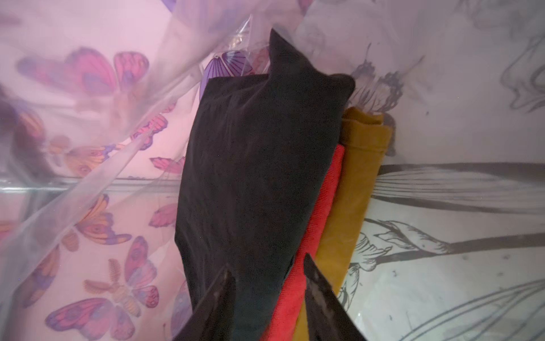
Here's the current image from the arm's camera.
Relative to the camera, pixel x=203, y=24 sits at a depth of 27 cm.
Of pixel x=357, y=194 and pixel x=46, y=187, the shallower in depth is pixel x=357, y=194.
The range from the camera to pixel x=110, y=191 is 55 cm.
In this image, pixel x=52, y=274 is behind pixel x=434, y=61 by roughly 30 cm.
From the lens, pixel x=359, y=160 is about 12 cm away.
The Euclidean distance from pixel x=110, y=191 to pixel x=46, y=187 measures 12 cm.
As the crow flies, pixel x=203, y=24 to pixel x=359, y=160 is 28 cm.
